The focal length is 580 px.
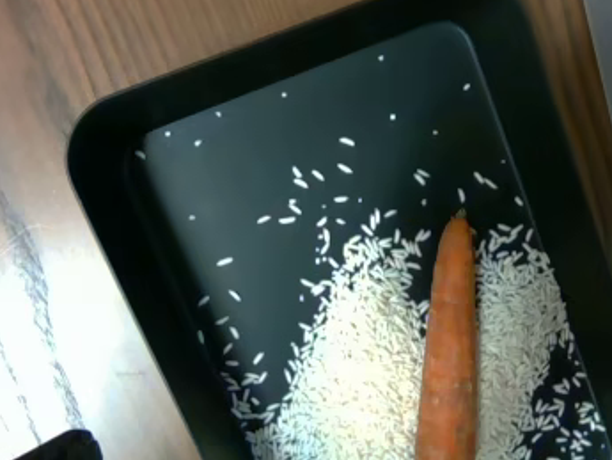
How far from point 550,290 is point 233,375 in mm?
158

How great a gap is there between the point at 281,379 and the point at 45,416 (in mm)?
108

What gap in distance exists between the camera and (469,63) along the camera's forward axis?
0.861 feet

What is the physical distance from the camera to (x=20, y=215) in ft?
0.869

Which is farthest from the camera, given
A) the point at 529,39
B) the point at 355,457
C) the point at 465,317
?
the point at 355,457

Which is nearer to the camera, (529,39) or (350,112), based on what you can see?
(529,39)

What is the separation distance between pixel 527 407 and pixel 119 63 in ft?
0.816

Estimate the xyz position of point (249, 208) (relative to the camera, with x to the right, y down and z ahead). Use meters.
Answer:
(-0.024, -0.009, 0.264)

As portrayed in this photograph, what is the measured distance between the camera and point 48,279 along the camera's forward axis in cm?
26.7

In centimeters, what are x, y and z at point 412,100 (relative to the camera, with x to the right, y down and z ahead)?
(4.9, -5.9, 26.3)

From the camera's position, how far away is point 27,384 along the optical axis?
27.1cm

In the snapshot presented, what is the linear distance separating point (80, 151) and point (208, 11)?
3.30 inches

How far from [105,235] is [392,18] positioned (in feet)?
0.480

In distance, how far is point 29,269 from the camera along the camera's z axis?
0.267 metres

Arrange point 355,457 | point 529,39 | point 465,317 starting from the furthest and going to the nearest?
point 355,457 → point 465,317 → point 529,39

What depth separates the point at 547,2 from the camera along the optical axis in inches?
10.38

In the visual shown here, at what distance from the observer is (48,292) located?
0.879ft

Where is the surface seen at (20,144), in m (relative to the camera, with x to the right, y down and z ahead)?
(-0.121, -0.036, 0.263)

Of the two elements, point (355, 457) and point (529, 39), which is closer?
point (529, 39)

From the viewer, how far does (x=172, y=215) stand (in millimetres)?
264

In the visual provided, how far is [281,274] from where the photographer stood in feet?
0.874

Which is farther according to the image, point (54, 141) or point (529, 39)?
point (54, 141)

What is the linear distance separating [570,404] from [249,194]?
190 millimetres
